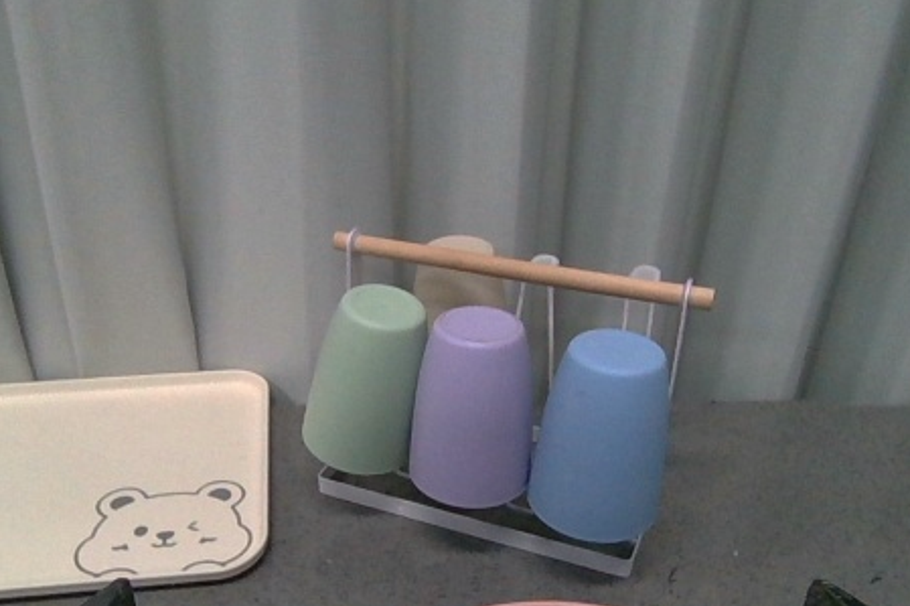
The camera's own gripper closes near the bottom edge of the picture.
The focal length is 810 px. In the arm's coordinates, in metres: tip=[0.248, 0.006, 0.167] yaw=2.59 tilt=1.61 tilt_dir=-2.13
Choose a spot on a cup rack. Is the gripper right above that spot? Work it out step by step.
Cup rack: pixel (552, 272)
Spot straight below the gripper: below the picture
Offset right in the picture ≈ 0.092 m
Offset up in the picture ≈ 0.405 m
Picture right, in the arm's axes = (cos(yaw), sin(yaw)) = (cos(2.59), sin(2.59)) = (-0.852, 0.524)
Picture up, in the arm's axes = (-sin(yaw), cos(yaw)) = (-0.524, -0.852)
Move = offset right × picture right + offset up × picture up = 0.092 × (-0.852, 0.524) + 0.405 × (-0.524, -0.852) = (-0.291, -0.297) m
Target = tip + move = (0.248, 0.006) + (-0.291, -0.297) = (-0.043, -0.291) m
Length of the move = √((-0.291)² + (-0.297)²) = 0.416 m
Lined up (within 0.02 m)? 0.416 ≥ 0.02, so no
